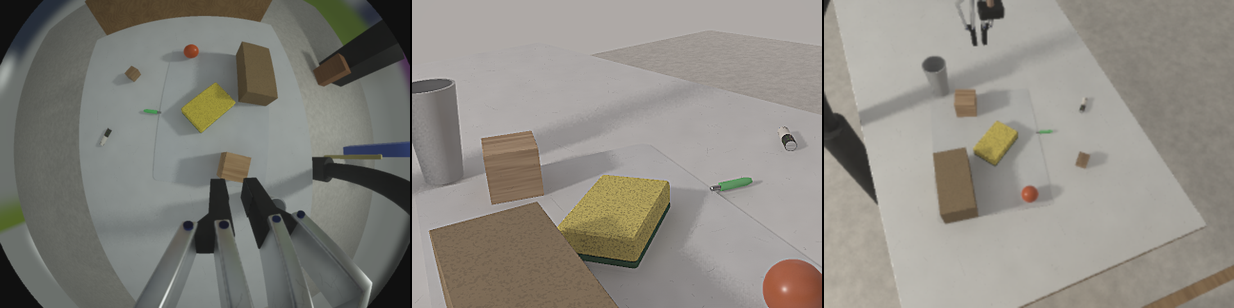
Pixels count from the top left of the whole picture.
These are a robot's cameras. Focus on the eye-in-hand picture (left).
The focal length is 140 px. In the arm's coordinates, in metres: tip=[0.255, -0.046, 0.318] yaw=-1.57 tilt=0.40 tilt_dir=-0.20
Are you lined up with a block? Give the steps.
Block: pixel (233, 167)
Spot straight below the gripper: (205, 165)
Offset right in the picture ~ 0.053 m
Offset up in the picture ~ -0.001 m
Picture right, in the arm's axes = (cos(yaw), sin(yaw)) = (cos(-1.57), sin(-1.57)) = (0.001, -1.000)
Picture up, in the arm's axes = (-sin(yaw), cos(yaw)) = (1.000, 0.001)
Move = offset right * picture right + offset up * picture up = 0.053 * (0.001, -1.000) + (-0.001) * (1.000, 0.001) = (-0.001, -0.053) m
Goal = tip + move = (0.255, -0.046) + (-0.001, -0.053) = (0.254, -0.099) m
Distance to move = sqrt((-0.001)**2 + (-0.053)**2) = 0.053 m
Lined up (within 0.02 m)? 0.053 >= 0.02, so no
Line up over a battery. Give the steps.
Battery: pixel (105, 136)
Spot straight below the gripper: (205, 165)
Offset right in the picture ~ -0.266 m
Offset up in the picture ~ 0.073 m
Picture right, in the arm's axes = (cos(yaw), sin(yaw)) = (cos(-1.57), sin(-1.57)) = (0.001, -1.000)
Picture up, in the arm's axes = (-sin(yaw), cos(yaw)) = (1.000, 0.001)
Move = offset right * picture right + offset up * picture up = -0.266 * (0.001, -1.000) + 0.073 * (1.000, 0.001) = (0.073, 0.266) m
Goal = tip + move = (0.255, -0.046) + (0.073, 0.266) = (0.328, 0.220) m
Distance to move = sqrt(0.073**2 + 0.266**2) = 0.276 m
Lined up before moving (within 0.02 m)? 0.276 >= 0.02, so no
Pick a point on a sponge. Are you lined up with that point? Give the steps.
Sponge: pixel (207, 107)
Spot straight below the gripper: (205, 165)
Offset right in the picture ~ 0.003 m
Offset up in the picture ~ 0.133 m
Picture right, in the arm's axes = (cos(yaw), sin(yaw)) = (cos(-1.57), sin(-1.57)) = (0.001, -1.000)
Picture up, in the arm's axes = (-sin(yaw), cos(yaw)) = (1.000, 0.001)
Move = offset right * picture right + offset up * picture up = 0.003 * (0.001, -1.000) + 0.133 * (1.000, 0.001) = (0.133, -0.003) m
Goal = tip + move = (0.255, -0.046) + (0.133, -0.003) = (0.388, -0.049) m
Distance to move = sqrt(0.133**2 + (-0.003)**2) = 0.133 m
Lined up (within 0.02 m)? 0.133 >= 0.02, so no
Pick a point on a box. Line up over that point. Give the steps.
Box: pixel (255, 75)
Spot straight below the gripper: (205, 165)
Offset right in the picture ~ 0.115 m
Offset up in the picture ~ 0.212 m
Picture right, in the arm's axes = (cos(yaw), sin(yaw)) = (cos(-1.57), sin(-1.57)) = (0.001, -1.000)
Picture up, in the arm's axes = (-sin(yaw), cos(yaw)) = (1.000, 0.001)
Move = offset right * picture right + offset up * picture up = 0.115 * (0.001, -1.000) + 0.212 * (1.000, 0.001) = (0.212, -0.115) m
Goal = tip + move = (0.255, -0.046) + (0.212, -0.115) = (0.467, -0.161) m
Distance to move = sqrt(0.212**2 + (-0.115)**2) = 0.241 m
Lined up before moving (within 0.02 m)? 0.241 >= 0.02, so no
